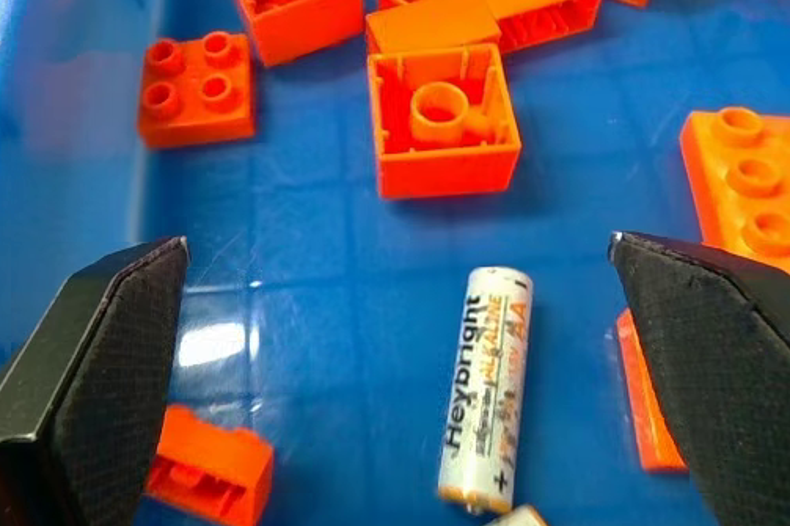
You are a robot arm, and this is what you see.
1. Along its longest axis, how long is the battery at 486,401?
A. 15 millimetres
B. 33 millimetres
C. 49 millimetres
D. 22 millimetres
C
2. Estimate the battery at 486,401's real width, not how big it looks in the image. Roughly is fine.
13 millimetres
